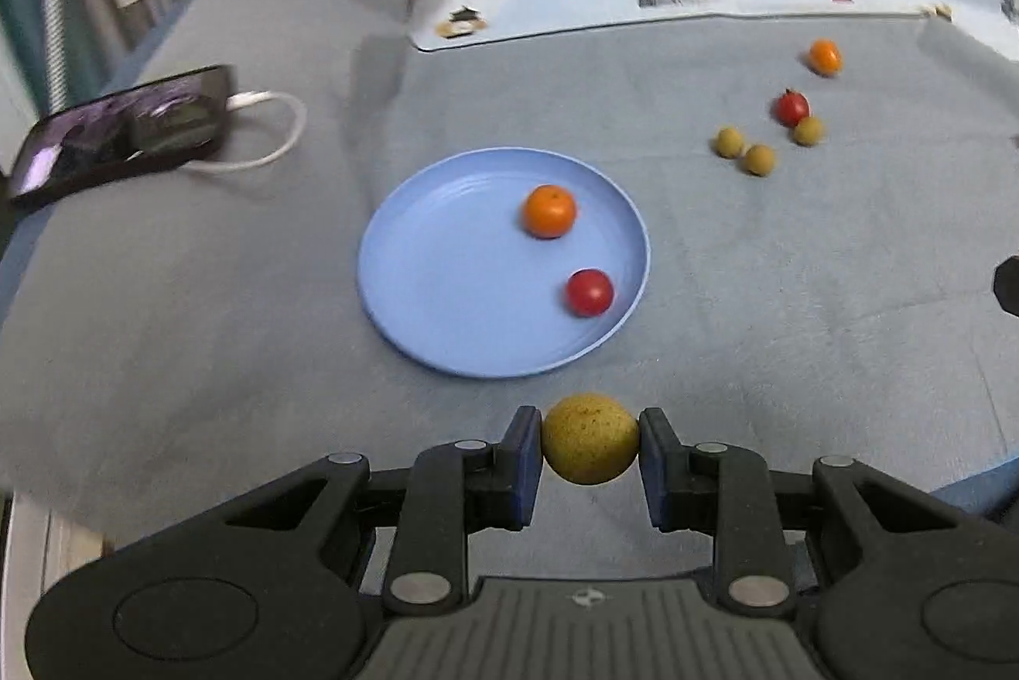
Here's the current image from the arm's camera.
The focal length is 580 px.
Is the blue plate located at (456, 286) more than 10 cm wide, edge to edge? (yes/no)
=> Yes
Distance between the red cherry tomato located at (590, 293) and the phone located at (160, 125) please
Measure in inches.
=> Roughly 11.1 in in a straight line.
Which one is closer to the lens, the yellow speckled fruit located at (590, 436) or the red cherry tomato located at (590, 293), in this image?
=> The yellow speckled fruit is nearer.
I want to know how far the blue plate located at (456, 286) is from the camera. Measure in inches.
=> Depth: 15.0 in.
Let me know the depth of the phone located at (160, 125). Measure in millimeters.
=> The depth is 243 mm.
